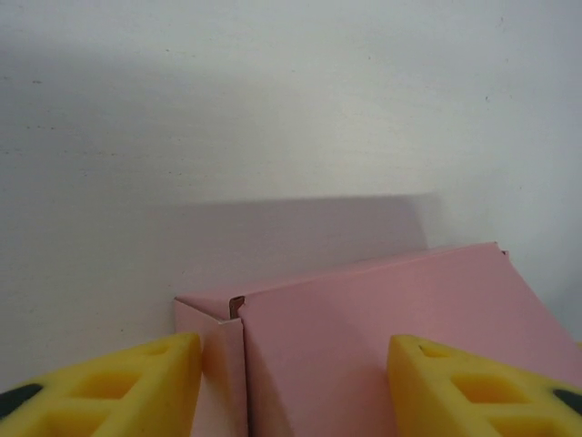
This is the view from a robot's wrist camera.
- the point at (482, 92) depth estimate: 25 cm
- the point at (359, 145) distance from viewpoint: 17 cm
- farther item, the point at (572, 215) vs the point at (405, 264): The point at (572, 215)
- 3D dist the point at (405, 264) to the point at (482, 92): 19 cm
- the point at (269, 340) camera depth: 9 cm
